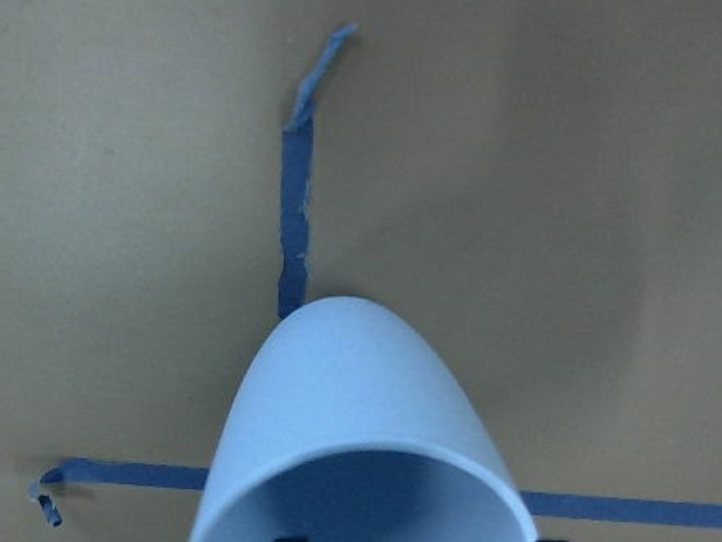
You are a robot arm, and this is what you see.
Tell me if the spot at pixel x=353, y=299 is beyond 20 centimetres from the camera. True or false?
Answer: True.
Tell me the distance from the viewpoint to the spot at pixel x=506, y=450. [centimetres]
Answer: Around 28 centimetres.
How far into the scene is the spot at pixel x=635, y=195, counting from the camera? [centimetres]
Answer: It's 25 centimetres away.
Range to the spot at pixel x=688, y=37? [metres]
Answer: Roughly 0.23 metres.
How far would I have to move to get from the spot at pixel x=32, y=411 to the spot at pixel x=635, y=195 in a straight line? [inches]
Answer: Straight line: 9 inches.
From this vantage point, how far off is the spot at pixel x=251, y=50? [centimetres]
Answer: Approximately 24 centimetres.
